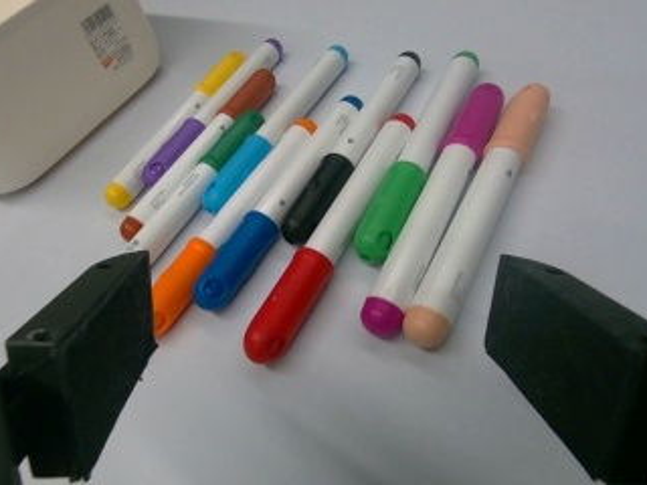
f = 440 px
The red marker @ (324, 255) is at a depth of 17.5 cm.
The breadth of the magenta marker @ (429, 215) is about 1.3 cm.
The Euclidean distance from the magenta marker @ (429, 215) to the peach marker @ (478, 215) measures 1.8 cm.
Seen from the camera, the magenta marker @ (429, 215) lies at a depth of 17.4 cm.
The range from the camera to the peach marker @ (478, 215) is 16.9 cm.
